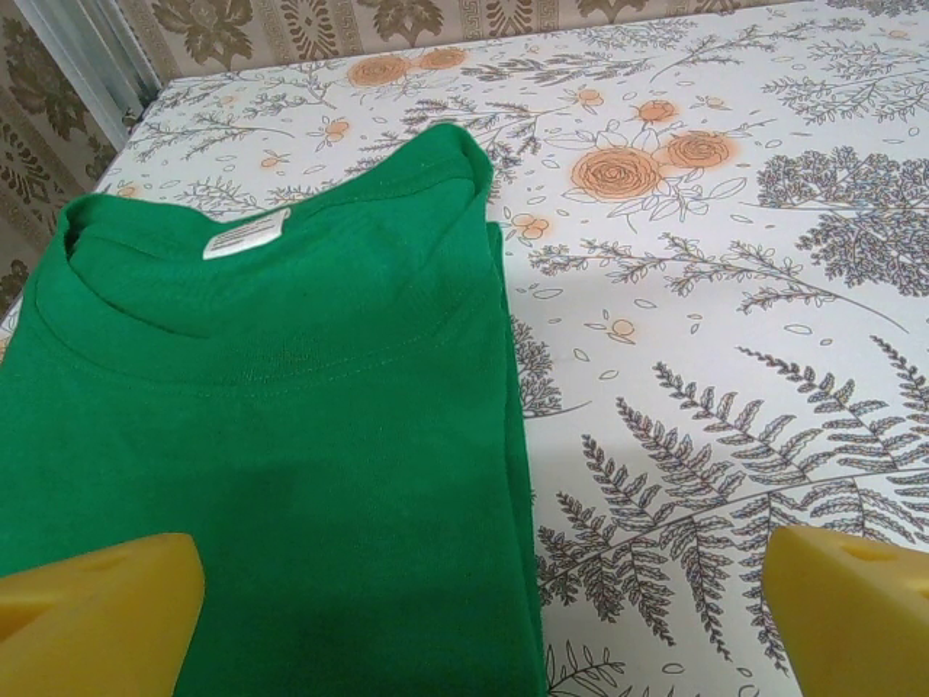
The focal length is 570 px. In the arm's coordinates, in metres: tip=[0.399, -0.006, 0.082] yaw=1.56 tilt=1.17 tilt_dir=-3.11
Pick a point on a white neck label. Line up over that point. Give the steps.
White neck label: pixel (263, 231)
Going straight down, the gripper lands at: (502, 631)
Offset right in the image ≈ -0.079 m
Offset up in the image ≈ 0.132 m
Image right, in the arm's axes = (cos(yaw), sin(yaw)) = (cos(1.56), sin(1.56)) = (0.011, 1.000)
Image up, in the arm's axes = (-sin(yaw), cos(yaw)) = (-1.000, 0.011)
Move = offset right × image right + offset up × image up = -0.079 × (0.011, 1.000) + 0.132 × (-1.000, 0.011) = (-0.133, -0.078) m
Target = tip + move = (0.399, -0.006) + (-0.133, -0.078) = (0.266, -0.084) m
Length of the move = √((-0.133)² + (-0.078)²) = 0.154 m
Lined up before moving (within 0.02 m)? 0.154 ≥ 0.02, so no
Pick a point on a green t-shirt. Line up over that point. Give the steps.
Green t-shirt: pixel (295, 400)
Going straight down, the gripper lands at: (502, 631)
Offset right in the image ≈ -0.059 m
Offset up in the image ≈ 0.066 m
Image right, in the arm's axes = (cos(yaw), sin(yaw)) = (cos(1.56), sin(1.56)) = (0.011, 1.000)
Image up, in the arm's axes = (-sin(yaw), cos(yaw)) = (-1.000, 0.011)
Move = offset right × image right + offset up × image up = -0.059 × (0.011, 1.000) + 0.066 × (-1.000, 0.011) = (-0.067, -0.058) m
Target = tip + move = (0.399, -0.006) + (-0.067, -0.058) = (0.332, -0.064) m
Length of the move = √((-0.067)² + (-0.058)²) = 0.089 m
Lined up before moving (within 0.02 m)? 0.089 ≥ 0.02, so no
